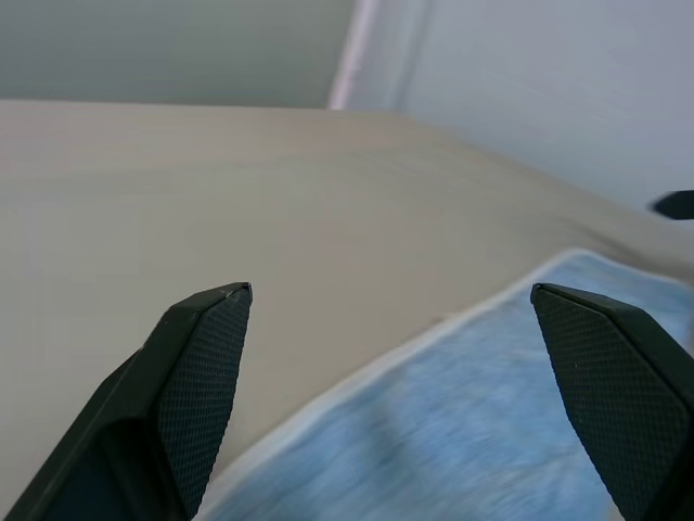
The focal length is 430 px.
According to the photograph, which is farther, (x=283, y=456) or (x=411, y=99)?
(x=411, y=99)

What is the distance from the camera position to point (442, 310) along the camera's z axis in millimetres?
287

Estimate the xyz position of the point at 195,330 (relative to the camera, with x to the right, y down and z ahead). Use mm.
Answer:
(-25, 11, 72)

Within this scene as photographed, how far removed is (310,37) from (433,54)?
252mm

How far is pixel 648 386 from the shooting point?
0.06m

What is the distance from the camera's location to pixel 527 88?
80.7 cm

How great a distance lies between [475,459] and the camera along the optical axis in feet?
0.59

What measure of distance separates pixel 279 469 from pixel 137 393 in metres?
0.12

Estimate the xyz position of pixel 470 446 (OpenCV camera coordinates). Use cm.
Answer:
(5.4, 8.1, 18.6)

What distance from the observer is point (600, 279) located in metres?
0.39

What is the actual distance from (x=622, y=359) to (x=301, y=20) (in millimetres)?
874

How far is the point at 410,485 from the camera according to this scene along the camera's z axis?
0.545ft

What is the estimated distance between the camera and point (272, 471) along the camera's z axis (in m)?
0.16

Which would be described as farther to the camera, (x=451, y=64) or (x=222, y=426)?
(x=451, y=64)

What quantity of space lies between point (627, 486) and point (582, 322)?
28mm

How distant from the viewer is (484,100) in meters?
0.84

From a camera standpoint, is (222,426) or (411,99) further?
(411,99)

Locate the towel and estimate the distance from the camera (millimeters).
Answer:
(489, 434), 194 millimeters
